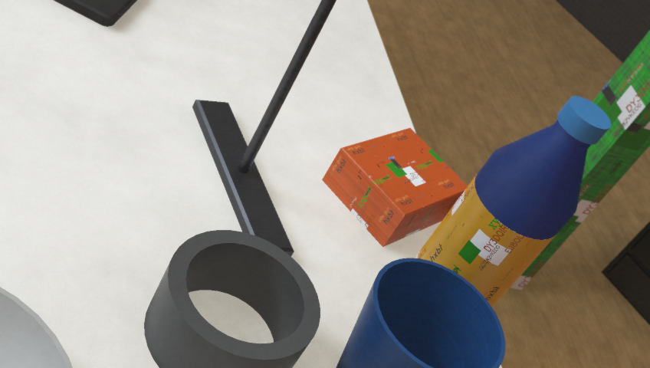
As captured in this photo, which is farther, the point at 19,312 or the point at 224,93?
the point at 224,93

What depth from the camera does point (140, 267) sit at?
1.844 feet

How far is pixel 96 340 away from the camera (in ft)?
1.668

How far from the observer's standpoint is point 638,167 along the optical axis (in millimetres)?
2937

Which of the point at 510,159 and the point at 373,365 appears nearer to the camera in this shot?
the point at 373,365

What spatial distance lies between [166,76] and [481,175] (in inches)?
11.57

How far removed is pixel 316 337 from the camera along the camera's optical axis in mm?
584

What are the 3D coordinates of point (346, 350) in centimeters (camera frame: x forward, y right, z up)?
(54.6, 1.3, -10.5)

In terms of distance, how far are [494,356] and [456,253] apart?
0.084 m

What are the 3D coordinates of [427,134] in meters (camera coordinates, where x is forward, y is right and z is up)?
(2.501, 0.297, 0.143)

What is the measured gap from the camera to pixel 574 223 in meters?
2.004

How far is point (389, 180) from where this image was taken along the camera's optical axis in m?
0.683

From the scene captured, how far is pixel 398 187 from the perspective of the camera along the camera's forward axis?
0.682 meters

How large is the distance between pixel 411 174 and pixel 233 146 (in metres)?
0.146

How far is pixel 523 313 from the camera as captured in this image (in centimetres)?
209.9

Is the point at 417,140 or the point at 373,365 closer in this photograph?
the point at 373,365

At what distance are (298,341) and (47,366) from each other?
0.142 m
